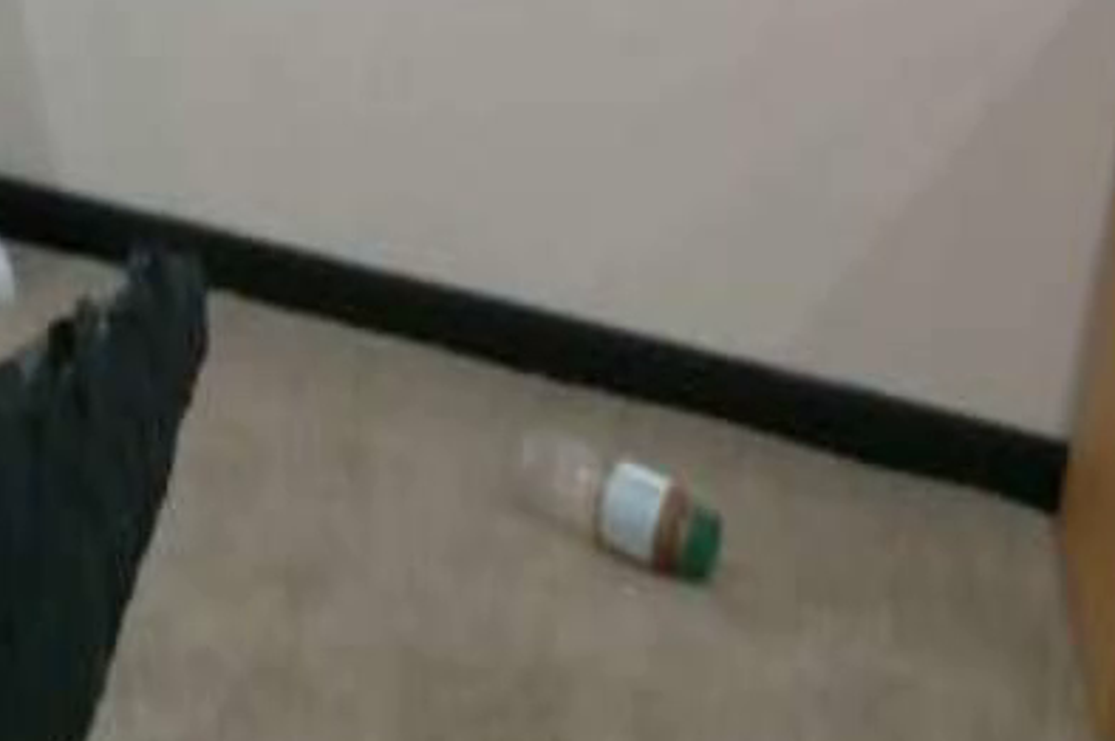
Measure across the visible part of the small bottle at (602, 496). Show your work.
Actual size ≈ 17.1 cm
Opposite edges: (518, 457), (718, 550)
Size in the image = √((718 − 518)² + (550 − 457)²) = 221 px
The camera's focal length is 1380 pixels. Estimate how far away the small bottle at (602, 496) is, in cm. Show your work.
Depth = focal length × actual size ÷ size in the image = 1380 × 17.1 ÷ 221 = 106.8 cm
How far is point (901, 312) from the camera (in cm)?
125.2
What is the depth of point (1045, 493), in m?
1.26
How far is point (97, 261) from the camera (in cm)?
134.8
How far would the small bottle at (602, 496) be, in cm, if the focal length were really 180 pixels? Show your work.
Depth = focal length × actual size ÷ size in the image = 180 × 17.1 ÷ 221 = 13.9 cm
